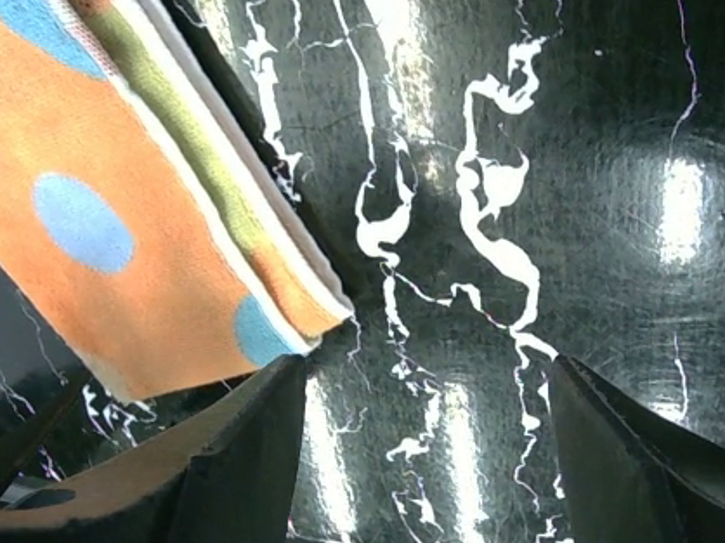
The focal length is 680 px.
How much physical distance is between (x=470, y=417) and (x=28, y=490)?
1.018 feet

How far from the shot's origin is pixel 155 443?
0.326 ft

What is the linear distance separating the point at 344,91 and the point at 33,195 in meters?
0.136

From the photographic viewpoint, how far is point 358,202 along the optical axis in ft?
0.775

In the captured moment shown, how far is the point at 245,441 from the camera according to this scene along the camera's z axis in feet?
0.345

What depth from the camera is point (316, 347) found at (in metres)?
0.279

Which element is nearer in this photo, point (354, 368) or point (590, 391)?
point (590, 391)

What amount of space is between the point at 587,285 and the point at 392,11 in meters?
0.104

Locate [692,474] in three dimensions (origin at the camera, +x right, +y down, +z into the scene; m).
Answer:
(0.040, 0.025, 0.079)

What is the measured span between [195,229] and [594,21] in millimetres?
151

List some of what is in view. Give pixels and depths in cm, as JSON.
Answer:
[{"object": "orange towel", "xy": [97, 189], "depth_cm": 26.0}]

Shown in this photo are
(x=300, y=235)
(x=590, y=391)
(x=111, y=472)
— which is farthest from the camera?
(x=300, y=235)

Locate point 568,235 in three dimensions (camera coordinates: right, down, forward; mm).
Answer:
(65, -12, 210)

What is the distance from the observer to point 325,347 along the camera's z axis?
0.277m

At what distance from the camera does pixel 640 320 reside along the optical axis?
8.43 inches

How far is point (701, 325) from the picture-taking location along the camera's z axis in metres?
0.206

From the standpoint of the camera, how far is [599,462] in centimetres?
10.4

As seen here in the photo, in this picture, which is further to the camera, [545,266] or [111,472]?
[545,266]
